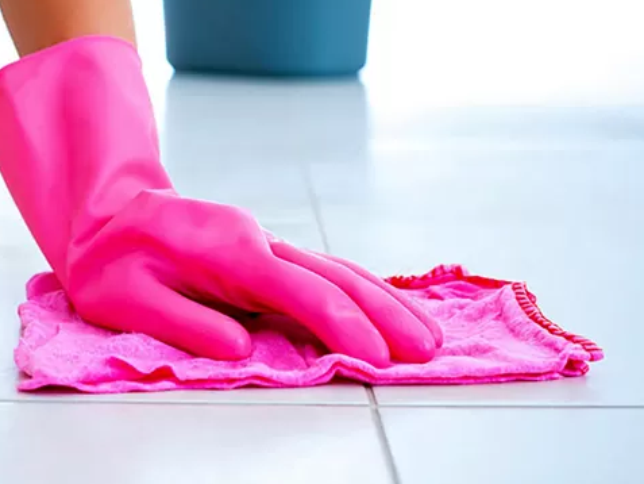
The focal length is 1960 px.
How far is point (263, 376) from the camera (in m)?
0.960
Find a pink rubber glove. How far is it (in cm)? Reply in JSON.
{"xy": [162, 231], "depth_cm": 100.6}
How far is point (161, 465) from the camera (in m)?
0.879
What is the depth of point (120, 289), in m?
1.014
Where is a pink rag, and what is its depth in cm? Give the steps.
Position in the image: (296, 356)
Opposite edges: (16, 356), (600, 348)
Size in pixels = √((600 - 16)² + (356 - 348)²) = 584 px
Physical size ≈ 29.5 cm
Depth = focal length · physical size / size in pixels = 1960 · 29.5 / 584 = 99.0 cm
